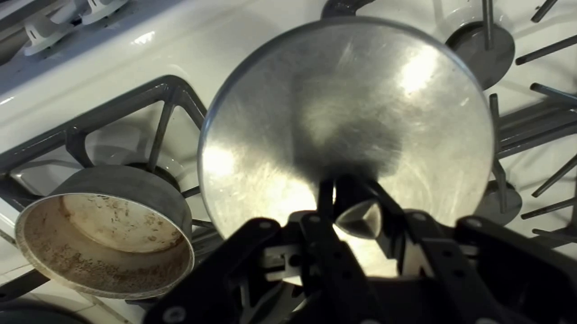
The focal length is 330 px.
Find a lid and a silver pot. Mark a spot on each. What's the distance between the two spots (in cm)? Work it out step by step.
Lid: pixel (353, 99), depth ≈ 15.4 cm
Silver pot: pixel (103, 232), depth ≈ 38.6 cm
Gap across the image ≈ 27.1 cm
Depth gap = 38.6 - 15.4 = 23.2 cm
Total distance = √(gap across the image² + depth gap²) = √(27.1² + 23.2²) = 35.7 cm
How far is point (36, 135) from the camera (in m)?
0.343
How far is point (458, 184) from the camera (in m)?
0.174
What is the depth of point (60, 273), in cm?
35.1
